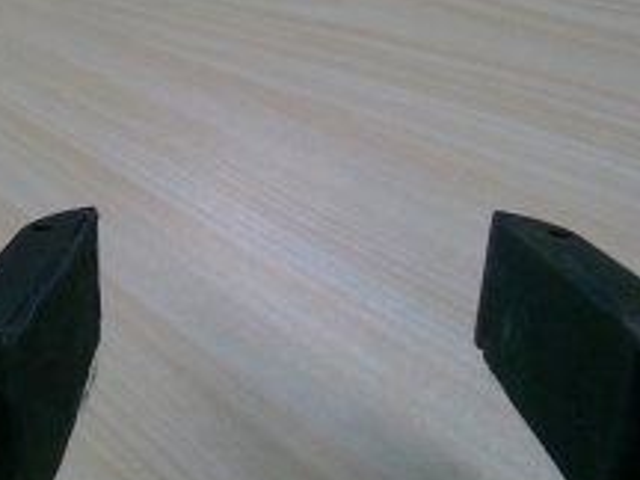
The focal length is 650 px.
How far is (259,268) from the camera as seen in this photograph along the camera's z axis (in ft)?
0.54

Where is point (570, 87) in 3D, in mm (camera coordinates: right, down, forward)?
(69, -43, 190)

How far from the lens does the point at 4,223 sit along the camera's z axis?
0.18 meters

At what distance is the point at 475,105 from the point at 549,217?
0.04m

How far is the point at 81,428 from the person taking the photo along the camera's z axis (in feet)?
0.47

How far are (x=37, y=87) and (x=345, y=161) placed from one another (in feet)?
0.41

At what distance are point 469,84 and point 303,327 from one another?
92 millimetres

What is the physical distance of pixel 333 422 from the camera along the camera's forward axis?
13.9 cm

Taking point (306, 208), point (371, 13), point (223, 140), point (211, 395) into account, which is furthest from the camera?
point (371, 13)

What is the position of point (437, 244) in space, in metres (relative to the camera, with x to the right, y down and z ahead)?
(0.028, 0.001, 0.163)

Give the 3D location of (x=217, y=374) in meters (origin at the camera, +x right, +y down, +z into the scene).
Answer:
(-0.024, 0.031, 0.148)

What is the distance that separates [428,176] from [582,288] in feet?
0.33

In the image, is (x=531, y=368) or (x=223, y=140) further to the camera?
(x=223, y=140)

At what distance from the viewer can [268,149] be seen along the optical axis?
19.0 centimetres

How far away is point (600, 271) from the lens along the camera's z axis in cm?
8.3

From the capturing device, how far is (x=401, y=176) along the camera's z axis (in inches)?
6.98

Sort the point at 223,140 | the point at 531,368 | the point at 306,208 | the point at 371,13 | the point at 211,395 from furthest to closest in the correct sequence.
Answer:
the point at 371,13 → the point at 223,140 → the point at 306,208 → the point at 211,395 → the point at 531,368

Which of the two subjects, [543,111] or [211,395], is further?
[543,111]

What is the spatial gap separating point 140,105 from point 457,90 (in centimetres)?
10.2

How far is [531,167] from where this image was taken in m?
0.17

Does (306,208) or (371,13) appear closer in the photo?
(306,208)

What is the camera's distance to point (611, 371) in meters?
0.07

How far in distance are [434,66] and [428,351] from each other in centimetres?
9.7
